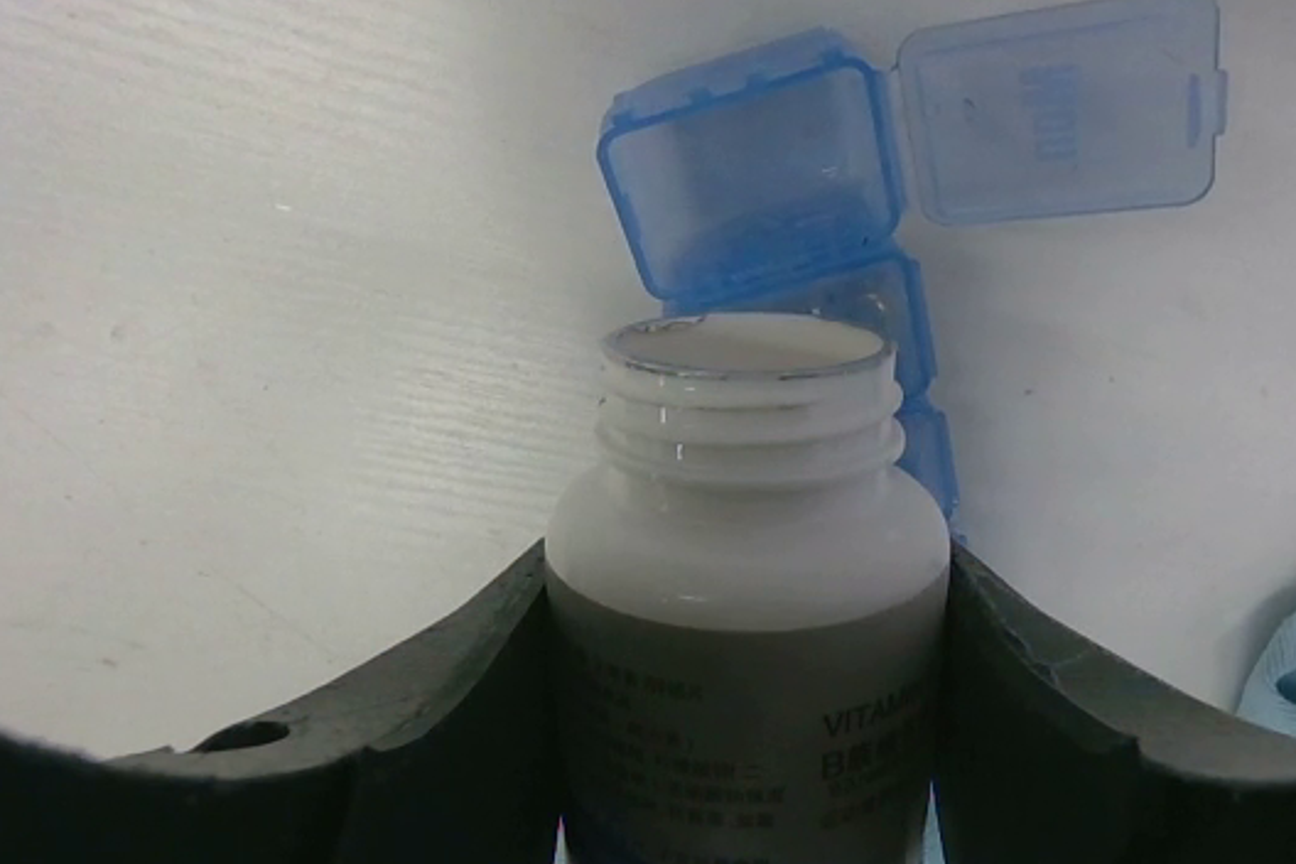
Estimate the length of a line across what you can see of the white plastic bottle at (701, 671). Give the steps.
True span ≈ 4.5 cm
Endpoints: (555, 671), (938, 671)
Apparent span = 938 - 555 = 383 px
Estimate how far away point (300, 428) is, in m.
0.17
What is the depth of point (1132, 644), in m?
0.23
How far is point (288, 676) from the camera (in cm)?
20.6
